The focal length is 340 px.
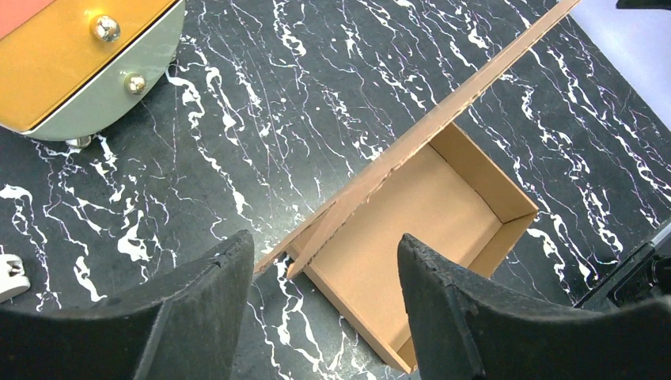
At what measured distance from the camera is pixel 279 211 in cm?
41.9

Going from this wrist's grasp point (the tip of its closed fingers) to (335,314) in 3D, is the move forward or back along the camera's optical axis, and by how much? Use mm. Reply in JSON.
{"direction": "forward", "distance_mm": 245}

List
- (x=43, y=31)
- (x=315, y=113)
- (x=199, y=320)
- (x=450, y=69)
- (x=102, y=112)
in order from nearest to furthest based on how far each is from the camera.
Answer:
(x=199, y=320), (x=43, y=31), (x=102, y=112), (x=315, y=113), (x=450, y=69)

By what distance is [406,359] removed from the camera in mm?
371

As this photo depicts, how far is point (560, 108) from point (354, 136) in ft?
1.22

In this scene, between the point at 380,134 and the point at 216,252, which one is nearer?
the point at 216,252

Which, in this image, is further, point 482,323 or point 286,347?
point 286,347

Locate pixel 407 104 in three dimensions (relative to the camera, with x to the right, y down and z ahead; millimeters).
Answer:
(116, -131, 508)

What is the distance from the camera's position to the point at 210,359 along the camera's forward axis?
0.312 ft

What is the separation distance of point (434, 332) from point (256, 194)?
34.8 cm

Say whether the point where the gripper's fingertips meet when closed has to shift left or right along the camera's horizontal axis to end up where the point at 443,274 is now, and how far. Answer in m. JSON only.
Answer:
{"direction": "right", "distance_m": 0.033}

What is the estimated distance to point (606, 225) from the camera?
1.684 feet

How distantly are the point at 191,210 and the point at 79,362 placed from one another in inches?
14.56

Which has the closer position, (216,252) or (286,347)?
(216,252)

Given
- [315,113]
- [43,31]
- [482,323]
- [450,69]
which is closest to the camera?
[482,323]

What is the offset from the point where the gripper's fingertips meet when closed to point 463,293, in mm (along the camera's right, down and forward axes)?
(33, 5, -72)

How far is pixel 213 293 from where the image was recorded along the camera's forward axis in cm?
9.6

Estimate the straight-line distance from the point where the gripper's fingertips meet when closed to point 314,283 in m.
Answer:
0.25

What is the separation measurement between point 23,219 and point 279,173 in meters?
0.28

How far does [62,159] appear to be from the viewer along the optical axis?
0.39m

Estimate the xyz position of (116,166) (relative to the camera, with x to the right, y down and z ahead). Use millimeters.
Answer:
(-249, -31, 397)

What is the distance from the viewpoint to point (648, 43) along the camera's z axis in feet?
1.99

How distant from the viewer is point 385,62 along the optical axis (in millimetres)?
525

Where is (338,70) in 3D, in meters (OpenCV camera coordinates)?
(0.013, -0.180, 0.503)

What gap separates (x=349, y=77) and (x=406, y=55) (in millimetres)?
108

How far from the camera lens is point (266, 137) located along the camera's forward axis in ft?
1.47
